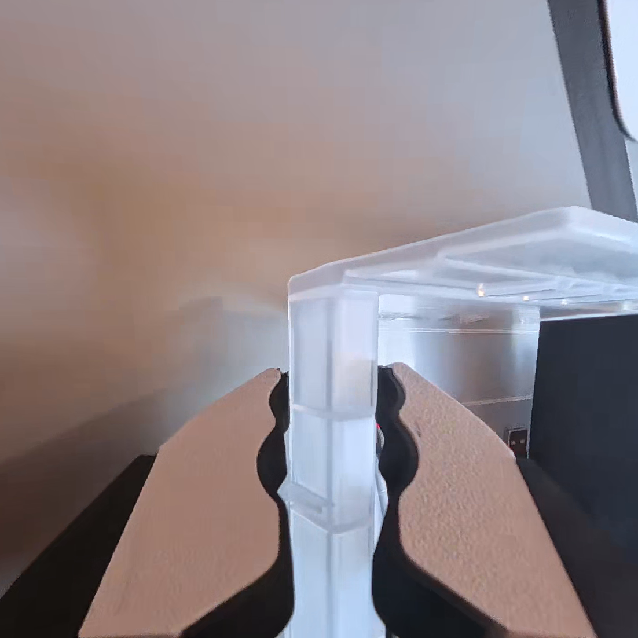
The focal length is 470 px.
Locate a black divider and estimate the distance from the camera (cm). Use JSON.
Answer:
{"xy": [619, 451], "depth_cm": 19.6}

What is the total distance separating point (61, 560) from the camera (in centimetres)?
6.8

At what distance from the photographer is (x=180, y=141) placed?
0.508 feet

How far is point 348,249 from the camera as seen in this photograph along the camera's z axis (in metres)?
0.186

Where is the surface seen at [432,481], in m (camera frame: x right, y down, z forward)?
(0.022, 0.031, 0.083)

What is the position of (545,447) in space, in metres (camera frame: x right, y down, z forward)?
(0.118, 0.067, 0.228)

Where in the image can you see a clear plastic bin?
(329,391)

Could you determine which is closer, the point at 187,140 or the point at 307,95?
the point at 187,140

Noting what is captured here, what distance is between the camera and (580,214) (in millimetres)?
89

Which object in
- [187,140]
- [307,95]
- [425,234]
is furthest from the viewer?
[425,234]

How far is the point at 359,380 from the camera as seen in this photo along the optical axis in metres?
0.125

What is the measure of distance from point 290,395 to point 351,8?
0.466ft

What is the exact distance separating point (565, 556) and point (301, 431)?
0.266ft

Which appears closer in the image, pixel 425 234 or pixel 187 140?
pixel 187 140

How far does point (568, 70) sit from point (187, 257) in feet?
0.738

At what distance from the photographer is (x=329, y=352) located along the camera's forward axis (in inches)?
4.90

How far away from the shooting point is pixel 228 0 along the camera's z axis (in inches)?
6.50

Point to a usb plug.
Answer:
[517,438]

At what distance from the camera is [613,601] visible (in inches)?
2.29

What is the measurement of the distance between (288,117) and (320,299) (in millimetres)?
77
